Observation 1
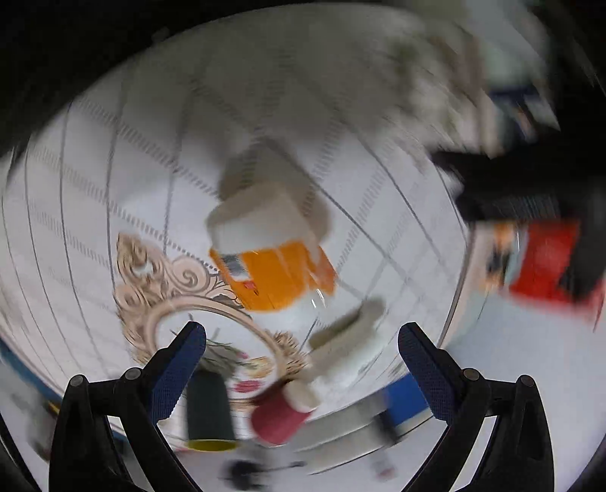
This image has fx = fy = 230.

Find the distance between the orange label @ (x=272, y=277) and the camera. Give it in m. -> I'd say 0.137 meters.
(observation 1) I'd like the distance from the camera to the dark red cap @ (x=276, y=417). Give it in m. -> 0.293 meters from the camera.
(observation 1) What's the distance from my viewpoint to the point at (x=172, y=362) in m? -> It's about 0.074 meters away.
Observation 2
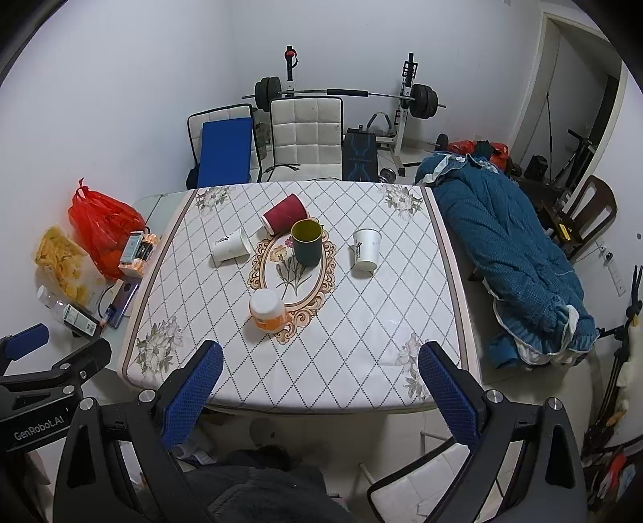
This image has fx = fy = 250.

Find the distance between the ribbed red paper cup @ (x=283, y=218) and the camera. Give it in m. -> Close to 0.656 meters.
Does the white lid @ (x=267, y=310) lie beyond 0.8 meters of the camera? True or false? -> False
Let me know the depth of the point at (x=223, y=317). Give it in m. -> 0.563 meters or so.
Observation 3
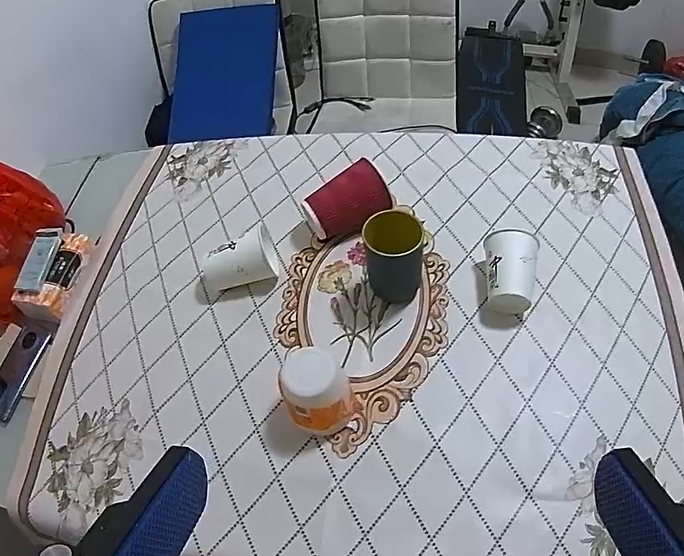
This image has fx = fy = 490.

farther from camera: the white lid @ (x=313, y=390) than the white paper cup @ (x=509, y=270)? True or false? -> False
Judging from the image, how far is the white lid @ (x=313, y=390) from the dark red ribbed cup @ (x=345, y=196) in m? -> approx 0.296 meters
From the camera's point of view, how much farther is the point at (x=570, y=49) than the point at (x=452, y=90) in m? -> It's 0.641 meters deeper.
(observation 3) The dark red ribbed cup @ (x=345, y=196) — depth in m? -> Close to 0.671 meters.
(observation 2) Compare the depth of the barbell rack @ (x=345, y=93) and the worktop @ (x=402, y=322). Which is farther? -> The barbell rack is farther.
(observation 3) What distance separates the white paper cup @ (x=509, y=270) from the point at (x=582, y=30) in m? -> Roughly 2.304 meters in a straight line.
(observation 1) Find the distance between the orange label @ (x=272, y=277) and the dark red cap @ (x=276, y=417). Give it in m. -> Just about 0.279 meters.
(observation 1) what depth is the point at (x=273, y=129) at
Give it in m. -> It's 0.156 meters away.
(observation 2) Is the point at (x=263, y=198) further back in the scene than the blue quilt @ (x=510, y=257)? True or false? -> False
